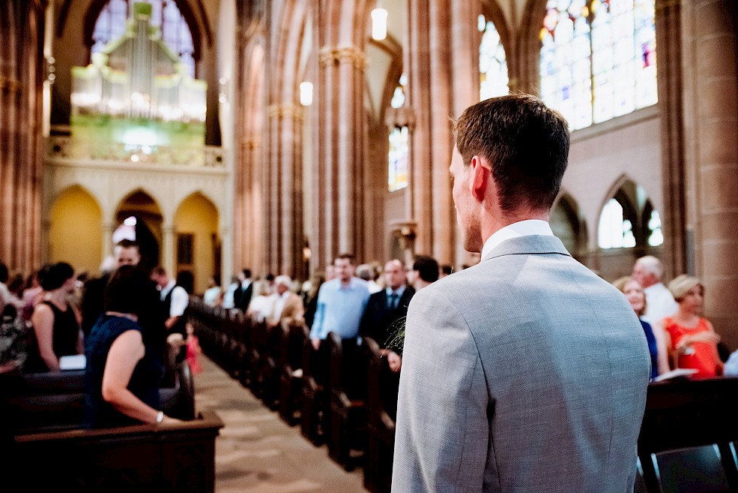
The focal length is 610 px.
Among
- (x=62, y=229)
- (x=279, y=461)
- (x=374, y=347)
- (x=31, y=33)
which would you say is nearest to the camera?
(x=374, y=347)

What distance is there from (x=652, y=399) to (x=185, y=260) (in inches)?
976

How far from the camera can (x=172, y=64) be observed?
24.9m

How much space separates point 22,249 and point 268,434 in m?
15.3

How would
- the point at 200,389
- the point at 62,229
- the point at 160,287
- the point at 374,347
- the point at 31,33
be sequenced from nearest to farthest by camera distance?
the point at 374,347
the point at 160,287
the point at 200,389
the point at 31,33
the point at 62,229

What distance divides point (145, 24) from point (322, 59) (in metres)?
14.3

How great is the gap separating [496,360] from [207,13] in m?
28.7

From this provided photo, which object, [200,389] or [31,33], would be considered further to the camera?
[31,33]

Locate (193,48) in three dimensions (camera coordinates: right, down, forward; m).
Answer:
(-7.82, -8.82, 27.17)

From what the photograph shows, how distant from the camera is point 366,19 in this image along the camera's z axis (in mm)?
13405

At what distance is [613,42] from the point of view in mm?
14643

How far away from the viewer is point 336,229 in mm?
13158

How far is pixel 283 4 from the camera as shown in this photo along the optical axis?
17169 mm

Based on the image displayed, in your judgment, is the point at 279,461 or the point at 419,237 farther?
the point at 419,237

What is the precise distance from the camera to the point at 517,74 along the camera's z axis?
56.4ft

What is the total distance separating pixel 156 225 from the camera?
26.7 m

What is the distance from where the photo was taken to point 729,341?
5278 millimetres

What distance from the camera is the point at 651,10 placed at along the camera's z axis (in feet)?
44.6

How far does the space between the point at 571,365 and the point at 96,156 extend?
76.2 ft

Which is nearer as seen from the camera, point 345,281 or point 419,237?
point 345,281

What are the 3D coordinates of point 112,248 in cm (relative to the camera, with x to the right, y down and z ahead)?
(-954, 6, 2269)

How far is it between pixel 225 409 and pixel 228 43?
1979 centimetres

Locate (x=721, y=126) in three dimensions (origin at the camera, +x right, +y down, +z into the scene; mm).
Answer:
(3092, -1050, 5327)
